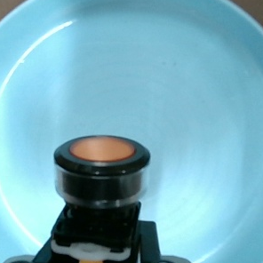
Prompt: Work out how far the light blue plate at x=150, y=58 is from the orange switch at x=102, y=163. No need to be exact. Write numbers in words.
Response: Eight centimetres

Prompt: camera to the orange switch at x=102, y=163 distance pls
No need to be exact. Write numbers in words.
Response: Twelve centimetres

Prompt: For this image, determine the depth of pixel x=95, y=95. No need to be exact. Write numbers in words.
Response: Eighteen centimetres

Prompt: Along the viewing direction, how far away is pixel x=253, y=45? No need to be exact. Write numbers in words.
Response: Seventeen centimetres

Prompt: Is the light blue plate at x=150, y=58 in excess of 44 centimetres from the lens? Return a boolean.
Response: False

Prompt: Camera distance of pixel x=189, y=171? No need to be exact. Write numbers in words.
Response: Nineteen centimetres

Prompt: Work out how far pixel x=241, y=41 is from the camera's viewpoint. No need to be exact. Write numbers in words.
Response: Seventeen centimetres

